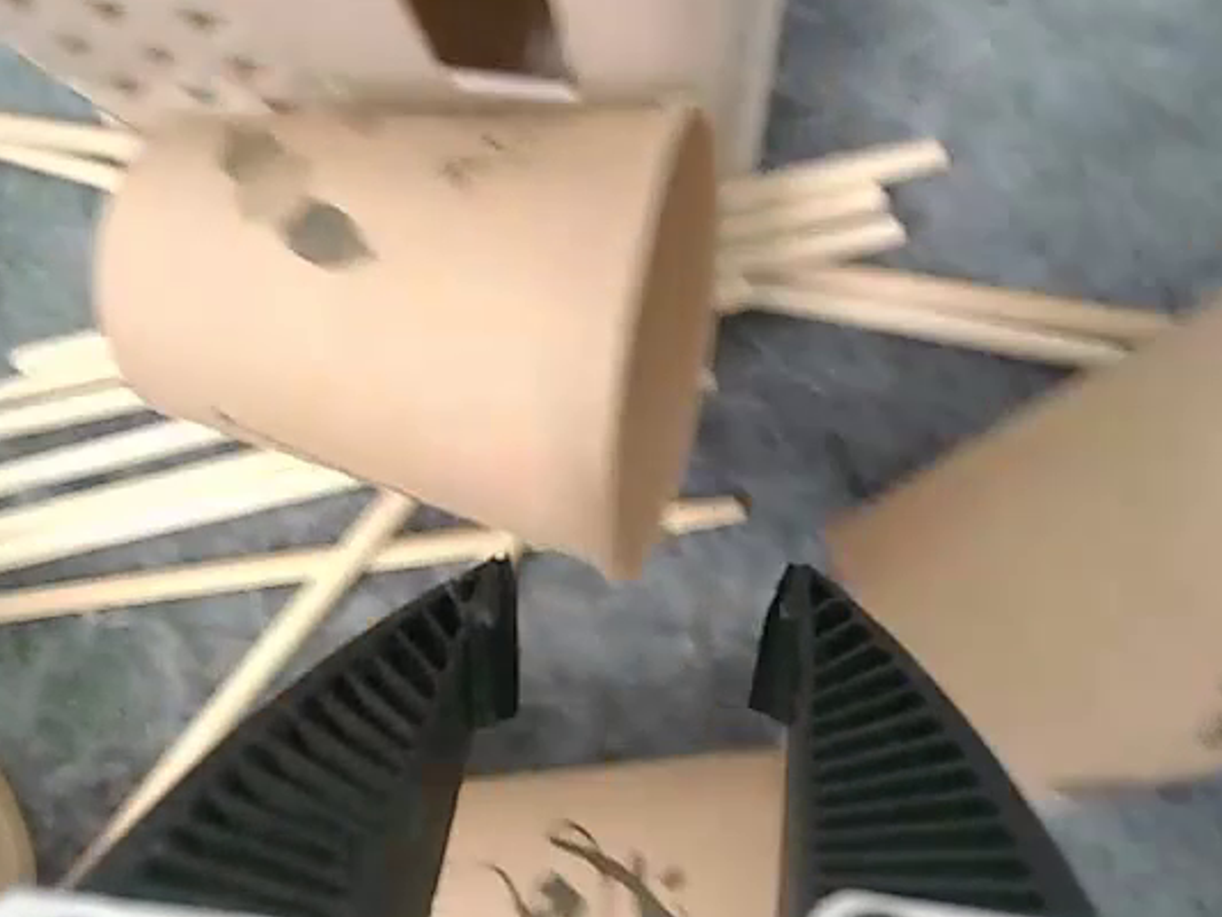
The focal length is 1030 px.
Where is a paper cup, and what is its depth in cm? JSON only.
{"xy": [448, 308], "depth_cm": 13.9}
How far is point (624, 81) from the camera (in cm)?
16.1
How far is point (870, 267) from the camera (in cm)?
20.3
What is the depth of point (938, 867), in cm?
8.4
